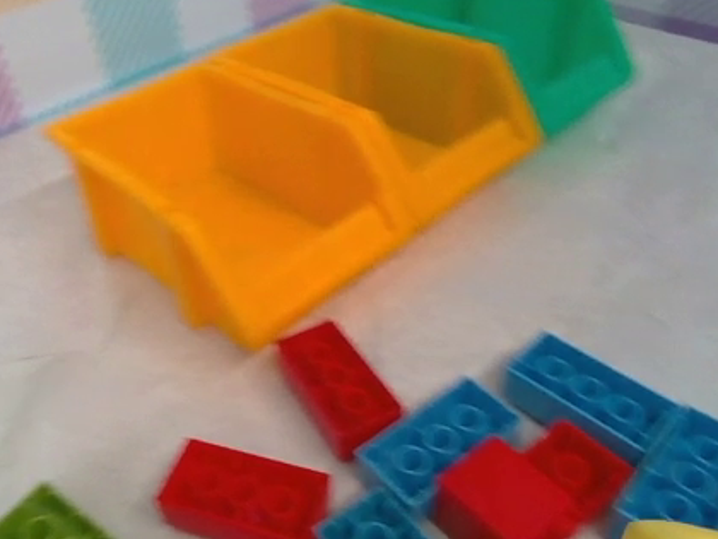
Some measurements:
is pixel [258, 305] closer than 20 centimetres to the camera No.
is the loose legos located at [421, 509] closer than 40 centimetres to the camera Yes.
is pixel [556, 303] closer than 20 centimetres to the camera No.
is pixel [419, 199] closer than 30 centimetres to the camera No.
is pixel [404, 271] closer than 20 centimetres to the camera No.
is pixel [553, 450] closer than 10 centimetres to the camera No.
